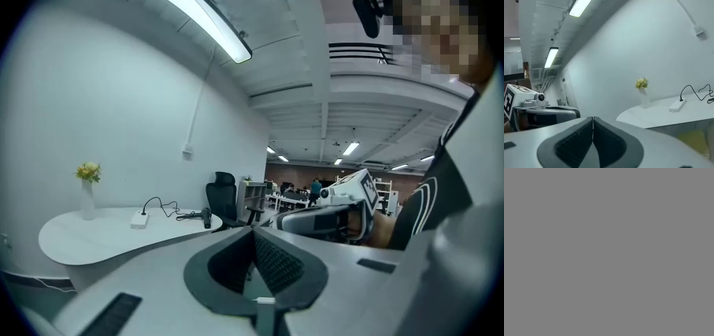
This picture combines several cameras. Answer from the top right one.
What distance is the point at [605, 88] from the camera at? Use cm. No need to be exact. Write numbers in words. One hundred eighty centimetres
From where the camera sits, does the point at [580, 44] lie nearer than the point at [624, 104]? No
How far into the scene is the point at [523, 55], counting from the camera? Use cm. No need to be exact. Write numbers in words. One hundred fifty-five centimetres
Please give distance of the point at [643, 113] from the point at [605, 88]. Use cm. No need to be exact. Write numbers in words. One hundred three centimetres
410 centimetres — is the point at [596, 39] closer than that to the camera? Yes
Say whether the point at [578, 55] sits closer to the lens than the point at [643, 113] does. No
